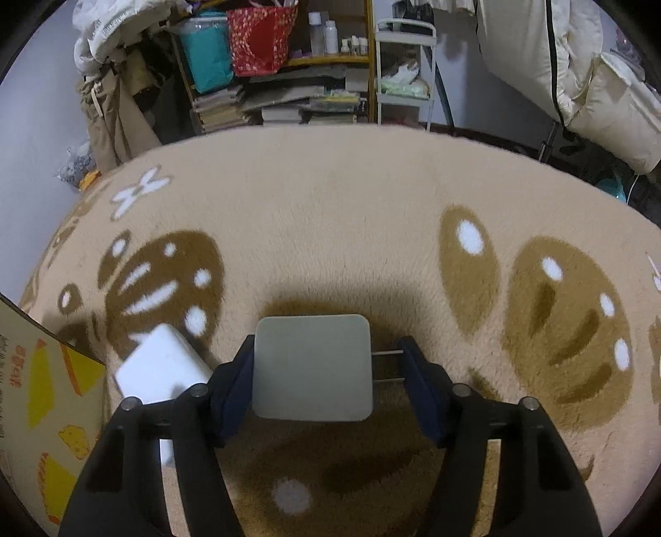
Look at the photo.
[request] Report the depth value at the spot at x=486, y=383. A rough figure will do.
[reply] 0.11 m
[request] Report the depth value at the white square wall charger at x=312, y=368. A rough figure will do.
[reply] 0.10 m
[request] Report the depth value at the spot at x=318, y=285. A rough figure will do.
[reply] 0.15 m
[request] Report the depth value at the spot at x=397, y=61. A rough figure will do.
[reply] 0.67 m
